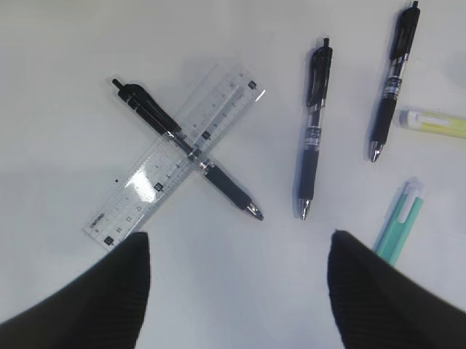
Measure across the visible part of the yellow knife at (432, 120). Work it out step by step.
Actual size ~ 1.7 cm
Endpoints: (431, 132), (434, 113)
Apparent size = sqrt((434 - 431)**2 + (132 - 113)**2) = 19 px
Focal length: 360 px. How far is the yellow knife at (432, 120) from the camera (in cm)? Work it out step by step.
Distance from the camera = focal length * actual size / apparent size = 360 * 1.7 / 19 = 32.2 cm
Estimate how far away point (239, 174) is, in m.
0.272
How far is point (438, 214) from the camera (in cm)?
30.2
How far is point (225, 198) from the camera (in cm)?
26.8
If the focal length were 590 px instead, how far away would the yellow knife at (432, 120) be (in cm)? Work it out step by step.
Distance from the camera = focal length * actual size / apparent size = 590 * 1.7 / 19 = 52.8 cm
